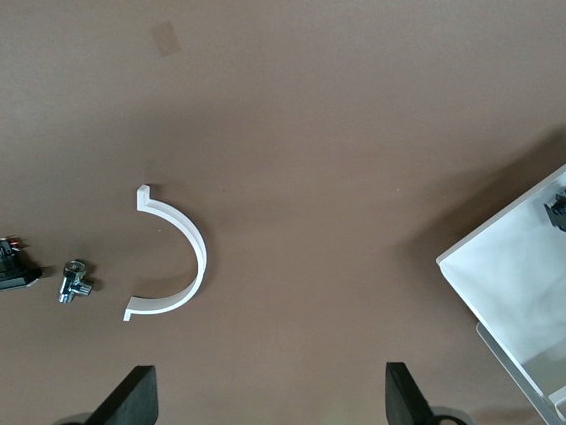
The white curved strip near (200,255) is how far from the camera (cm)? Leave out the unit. 49.7
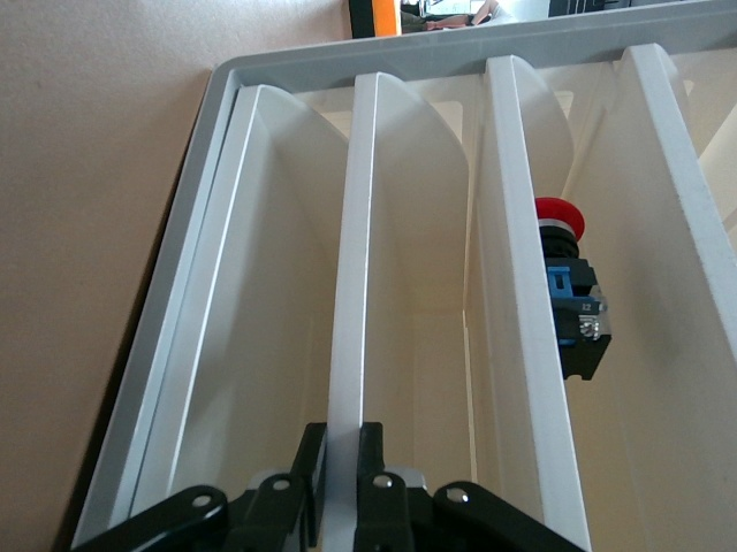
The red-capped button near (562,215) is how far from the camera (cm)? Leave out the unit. 20.1
